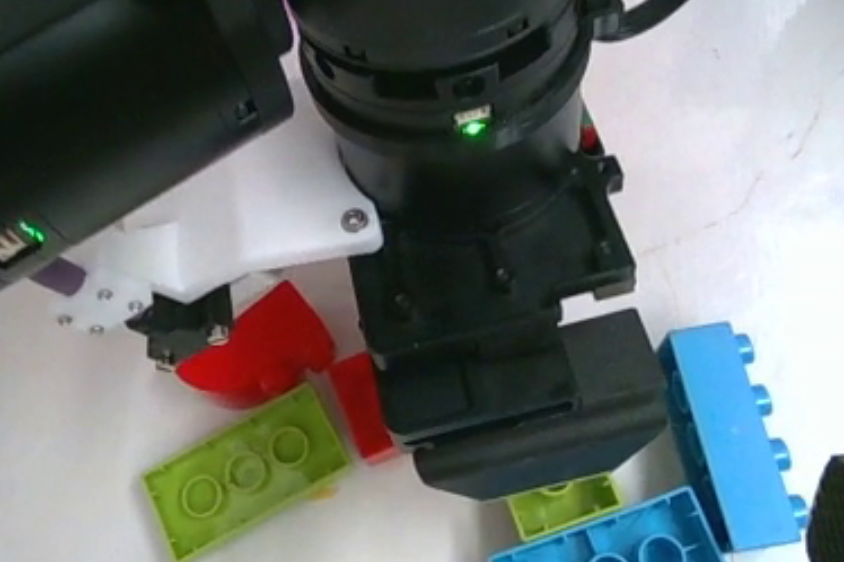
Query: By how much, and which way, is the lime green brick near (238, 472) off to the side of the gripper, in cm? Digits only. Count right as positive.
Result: -4.0
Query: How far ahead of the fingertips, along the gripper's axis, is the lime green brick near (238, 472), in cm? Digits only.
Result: 15.0
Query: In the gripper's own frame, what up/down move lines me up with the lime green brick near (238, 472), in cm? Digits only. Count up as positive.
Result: -14.3
